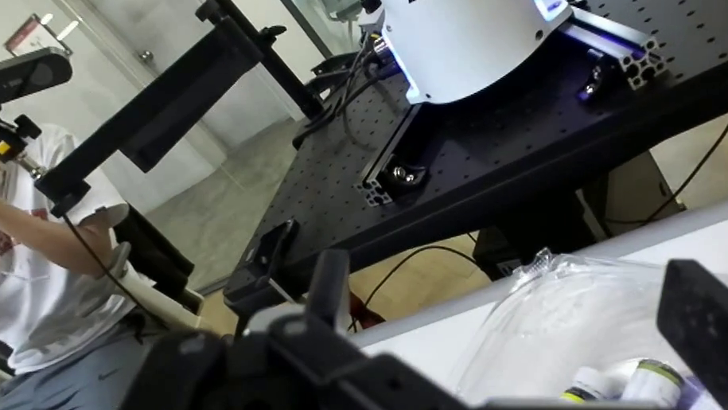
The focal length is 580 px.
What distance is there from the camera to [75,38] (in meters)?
4.19

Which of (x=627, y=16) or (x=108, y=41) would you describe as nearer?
(x=627, y=16)

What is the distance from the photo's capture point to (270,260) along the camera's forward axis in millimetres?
597

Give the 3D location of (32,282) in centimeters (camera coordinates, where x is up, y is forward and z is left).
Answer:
(-18.2, 142.3, 78.0)

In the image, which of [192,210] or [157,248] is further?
[192,210]

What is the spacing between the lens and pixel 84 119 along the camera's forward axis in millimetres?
4434

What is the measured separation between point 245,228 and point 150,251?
1.94m

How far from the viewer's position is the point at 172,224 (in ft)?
15.35

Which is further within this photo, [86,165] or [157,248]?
[157,248]

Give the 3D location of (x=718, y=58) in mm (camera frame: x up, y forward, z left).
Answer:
(105, 407, -254)

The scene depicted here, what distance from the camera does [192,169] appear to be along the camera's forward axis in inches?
195.50

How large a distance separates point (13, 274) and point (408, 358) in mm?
1300

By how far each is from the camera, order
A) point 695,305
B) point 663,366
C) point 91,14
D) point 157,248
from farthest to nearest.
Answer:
1. point 91,14
2. point 157,248
3. point 663,366
4. point 695,305

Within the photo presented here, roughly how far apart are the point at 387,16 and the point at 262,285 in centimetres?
29.3

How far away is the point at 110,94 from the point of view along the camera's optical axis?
172.74 inches

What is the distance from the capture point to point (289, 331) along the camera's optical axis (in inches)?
4.50

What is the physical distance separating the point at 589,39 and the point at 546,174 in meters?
0.13

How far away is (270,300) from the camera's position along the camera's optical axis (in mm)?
619

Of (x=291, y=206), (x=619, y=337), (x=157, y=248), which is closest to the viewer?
(x=619, y=337)

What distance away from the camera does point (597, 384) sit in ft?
1.02

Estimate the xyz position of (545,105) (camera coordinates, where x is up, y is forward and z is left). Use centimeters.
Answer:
(8.8, 50.6, -16.0)

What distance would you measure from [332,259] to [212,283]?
320.0cm

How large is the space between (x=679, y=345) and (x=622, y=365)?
0.20 meters
